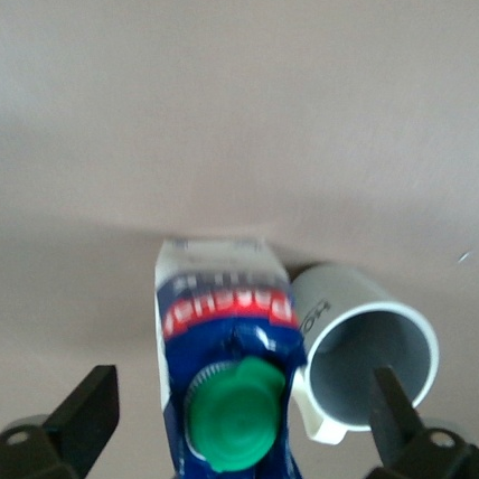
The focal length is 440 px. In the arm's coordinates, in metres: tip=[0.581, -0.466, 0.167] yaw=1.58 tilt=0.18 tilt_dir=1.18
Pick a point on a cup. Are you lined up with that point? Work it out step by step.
Cup: at (358, 330)
Spot straight below the gripper: (241, 381)
Error right in the picture ≈ 0.106 m
Error up in the picture ≈ -0.045 m (measured parallel to the ground, though from here the point appears above the landing spot)
Picture right, in the arm's axes = (cos(yaw), sin(yaw)) = (cos(1.58), sin(1.58)) = (-0.009, 1.000)
Picture up, in the arm's axes = (-sin(yaw), cos(yaw)) = (-1.000, -0.009)
Move = error right × picture right + error up × picture up = 0.106 × (-0.009, 1.000) + (-0.045) × (-1.000, -0.009) = (0.044, 0.106) m
Goal = tip + move = (0.581, -0.466) + (0.044, 0.106) = (0.625, -0.360) m
Length of the move = √(0.044² + 0.106²) = 0.115 m
Lined up (within 0.02 m)? 0.115 ≥ 0.02, so no
